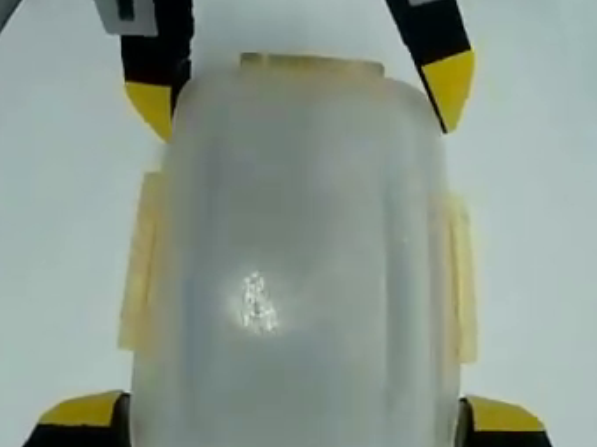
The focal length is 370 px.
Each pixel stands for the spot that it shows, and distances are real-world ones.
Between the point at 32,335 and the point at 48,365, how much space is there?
2.1 centimetres

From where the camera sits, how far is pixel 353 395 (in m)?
0.105

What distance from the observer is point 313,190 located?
12.3cm

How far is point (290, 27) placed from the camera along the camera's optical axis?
256 mm

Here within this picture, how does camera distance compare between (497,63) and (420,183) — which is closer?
(420,183)

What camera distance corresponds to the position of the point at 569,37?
302mm

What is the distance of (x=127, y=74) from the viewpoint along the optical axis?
5.23 inches

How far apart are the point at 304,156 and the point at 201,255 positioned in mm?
48

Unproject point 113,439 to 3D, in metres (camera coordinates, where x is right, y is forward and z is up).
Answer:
(-0.045, 0.071, -0.053)

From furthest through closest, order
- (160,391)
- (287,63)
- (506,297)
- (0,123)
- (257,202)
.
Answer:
(0,123)
(506,297)
(287,63)
(257,202)
(160,391)

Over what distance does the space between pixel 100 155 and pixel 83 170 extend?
15mm

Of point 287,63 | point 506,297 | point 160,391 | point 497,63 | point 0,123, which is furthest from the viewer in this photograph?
point 497,63

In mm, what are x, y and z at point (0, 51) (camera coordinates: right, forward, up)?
(-289, 243, 168)

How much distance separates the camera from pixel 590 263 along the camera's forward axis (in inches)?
8.09

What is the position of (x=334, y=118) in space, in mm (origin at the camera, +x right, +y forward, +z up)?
(14, 133, 39)

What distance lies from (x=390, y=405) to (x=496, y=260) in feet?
0.451

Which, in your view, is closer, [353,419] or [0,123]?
[353,419]

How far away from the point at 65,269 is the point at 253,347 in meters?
0.143

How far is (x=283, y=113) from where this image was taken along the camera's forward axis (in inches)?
5.22

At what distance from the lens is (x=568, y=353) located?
0.601ft

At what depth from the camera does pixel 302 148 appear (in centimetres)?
12.8

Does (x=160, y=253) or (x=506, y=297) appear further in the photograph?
(x=506, y=297)

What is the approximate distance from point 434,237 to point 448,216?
0.013 metres
